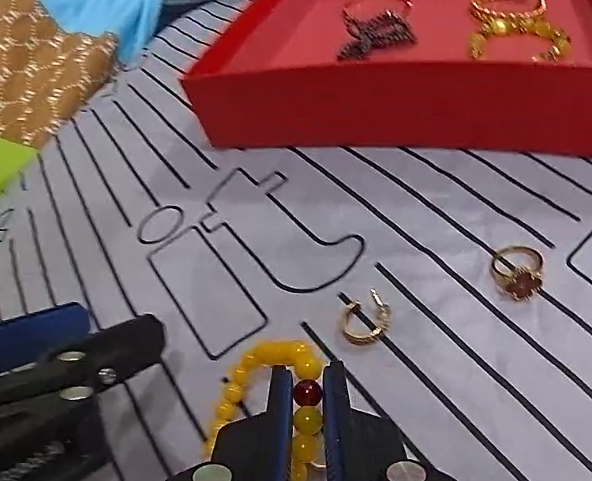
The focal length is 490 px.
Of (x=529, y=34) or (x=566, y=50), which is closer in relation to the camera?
(x=566, y=50)

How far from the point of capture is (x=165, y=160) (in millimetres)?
288

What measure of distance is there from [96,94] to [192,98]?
20.3 cm

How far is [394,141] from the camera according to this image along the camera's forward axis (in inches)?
9.17

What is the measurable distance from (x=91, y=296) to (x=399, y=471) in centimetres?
19.4

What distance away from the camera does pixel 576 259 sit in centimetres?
16.8

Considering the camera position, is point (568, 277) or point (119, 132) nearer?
point (568, 277)

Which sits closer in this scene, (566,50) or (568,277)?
(568,277)

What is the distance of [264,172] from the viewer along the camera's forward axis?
0.252 m

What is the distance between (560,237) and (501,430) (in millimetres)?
83

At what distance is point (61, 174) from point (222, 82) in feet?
0.513

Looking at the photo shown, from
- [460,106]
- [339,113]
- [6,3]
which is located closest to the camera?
[460,106]

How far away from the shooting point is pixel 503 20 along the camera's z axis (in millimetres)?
285

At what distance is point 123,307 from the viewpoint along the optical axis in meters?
0.218

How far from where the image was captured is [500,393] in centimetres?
14.6

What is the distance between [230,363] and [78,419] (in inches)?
3.52

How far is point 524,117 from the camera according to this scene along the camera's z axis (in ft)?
0.638

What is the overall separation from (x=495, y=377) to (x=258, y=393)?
0.081 m

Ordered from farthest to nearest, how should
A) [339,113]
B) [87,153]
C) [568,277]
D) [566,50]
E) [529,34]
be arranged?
1. [87,153]
2. [529,34]
3. [566,50]
4. [339,113]
5. [568,277]

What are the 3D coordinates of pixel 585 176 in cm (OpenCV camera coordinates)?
(13.0, -3.0, 19.2)

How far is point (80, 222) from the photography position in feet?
0.893

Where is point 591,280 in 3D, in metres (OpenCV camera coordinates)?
(0.111, 0.014, 0.160)

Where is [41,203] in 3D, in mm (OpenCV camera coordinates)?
(-173, -27, 301)
